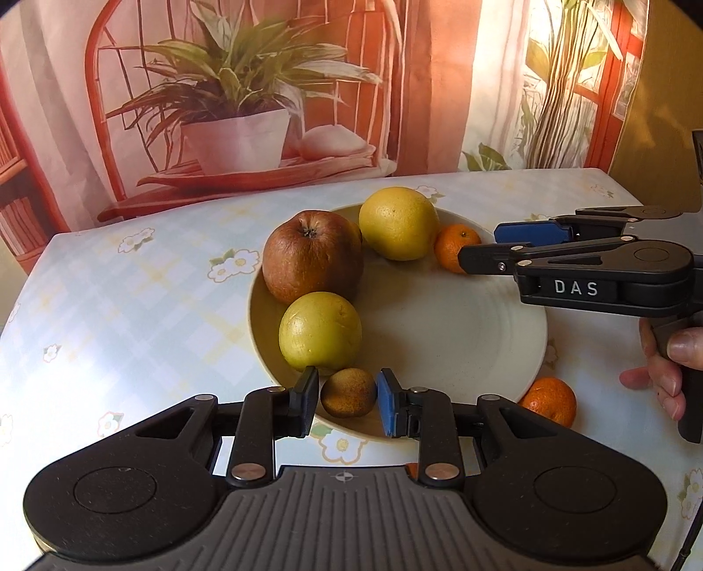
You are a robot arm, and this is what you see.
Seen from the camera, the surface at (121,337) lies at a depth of twenty-one centimetres.
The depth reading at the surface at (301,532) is four centimetres.
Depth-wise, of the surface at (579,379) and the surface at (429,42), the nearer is the surface at (579,379).
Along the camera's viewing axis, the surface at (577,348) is twenty centimetres out.
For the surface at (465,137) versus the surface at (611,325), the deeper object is the surface at (465,137).
